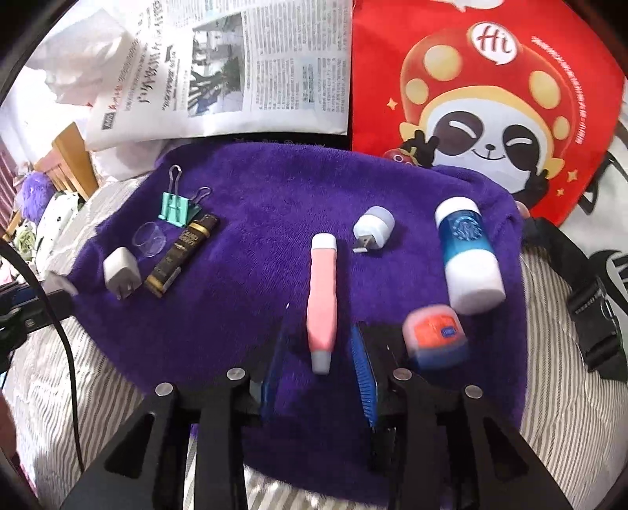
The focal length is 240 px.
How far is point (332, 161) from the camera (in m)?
0.184
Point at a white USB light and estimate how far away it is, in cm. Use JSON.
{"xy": [373, 227], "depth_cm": 15.0}
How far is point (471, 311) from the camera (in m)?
0.124
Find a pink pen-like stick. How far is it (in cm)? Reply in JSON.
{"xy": [323, 290], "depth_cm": 13.6}
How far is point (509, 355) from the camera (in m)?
0.094
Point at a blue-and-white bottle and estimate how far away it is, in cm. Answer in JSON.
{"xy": [469, 257], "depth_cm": 12.0}
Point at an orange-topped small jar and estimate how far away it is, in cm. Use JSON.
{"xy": [436, 334], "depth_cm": 11.0}
